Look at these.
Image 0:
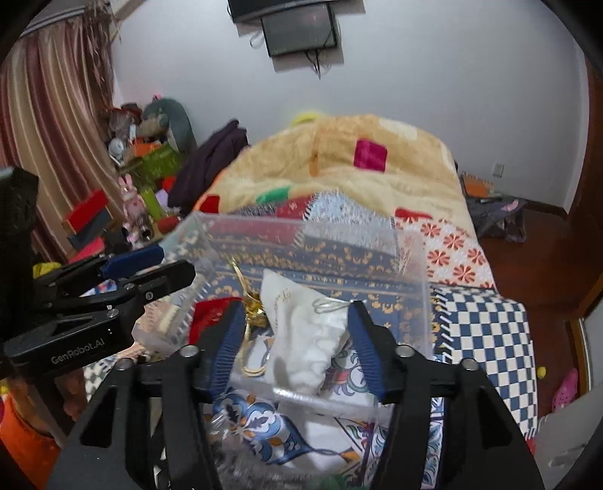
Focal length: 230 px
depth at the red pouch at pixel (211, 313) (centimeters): 23.0
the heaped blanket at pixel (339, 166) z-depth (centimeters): 56.0
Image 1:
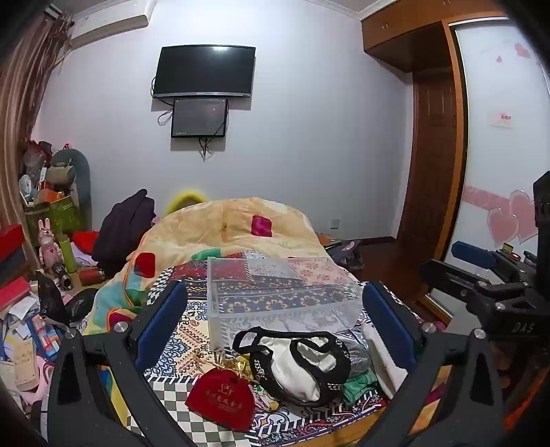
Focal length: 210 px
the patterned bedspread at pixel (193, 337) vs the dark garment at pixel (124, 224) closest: patterned bedspread
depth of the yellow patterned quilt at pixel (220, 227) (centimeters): 78.2
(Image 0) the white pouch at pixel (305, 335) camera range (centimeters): 16.6
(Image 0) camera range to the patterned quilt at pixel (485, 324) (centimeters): 18.0
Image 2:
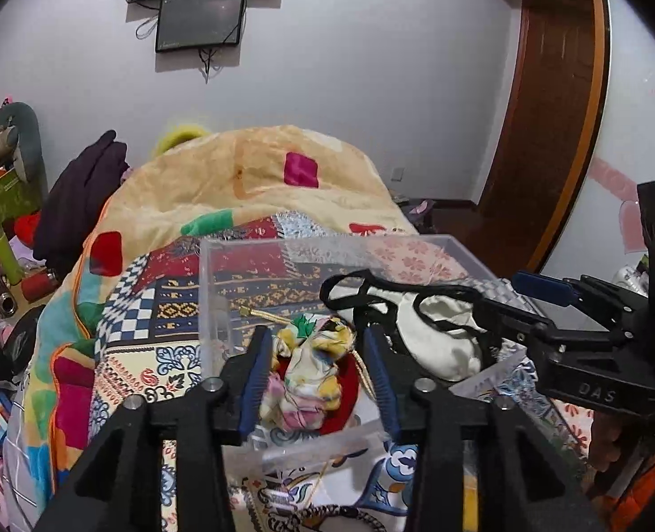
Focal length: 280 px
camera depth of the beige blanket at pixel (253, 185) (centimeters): 56.1
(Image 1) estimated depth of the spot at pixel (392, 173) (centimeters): 197.7
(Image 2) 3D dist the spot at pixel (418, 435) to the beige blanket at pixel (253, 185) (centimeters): 57.5
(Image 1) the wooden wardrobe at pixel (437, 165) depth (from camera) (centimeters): 154.3
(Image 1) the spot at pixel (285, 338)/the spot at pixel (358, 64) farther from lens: spot at pixel (358, 64)
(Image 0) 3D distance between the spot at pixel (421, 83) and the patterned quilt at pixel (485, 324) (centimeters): 133.9
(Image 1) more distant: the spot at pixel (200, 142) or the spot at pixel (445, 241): spot at pixel (200, 142)
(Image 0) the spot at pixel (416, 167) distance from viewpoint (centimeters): 51.9
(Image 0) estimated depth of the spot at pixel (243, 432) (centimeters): 14.6
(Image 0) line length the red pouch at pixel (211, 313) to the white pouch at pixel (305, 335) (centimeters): 11.6
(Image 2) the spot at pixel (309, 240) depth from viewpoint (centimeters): 22.4
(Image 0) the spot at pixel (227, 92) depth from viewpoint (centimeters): 125.4
